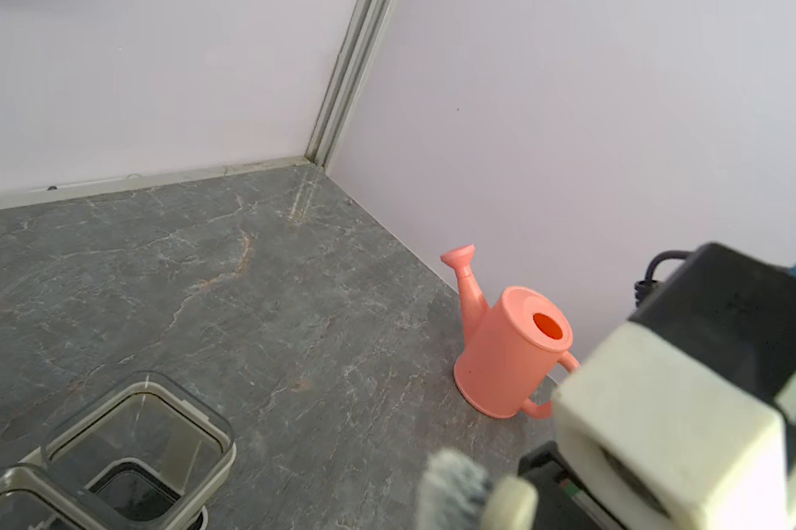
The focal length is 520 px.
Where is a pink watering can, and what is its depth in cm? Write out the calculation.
Location: (519, 335)
Opposite edges: (465, 336), (568, 324)
Size in pixels = sqrt((568 - 465)^2 + (336 - 324)^2) = 104 px
Real size ≈ 11.8 cm
Depth = focal length * real size / size in pixels = 520 * 11.8 / 104 = 59.0 cm
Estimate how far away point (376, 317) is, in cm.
63.4
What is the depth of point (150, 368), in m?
0.45
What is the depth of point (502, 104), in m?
0.72
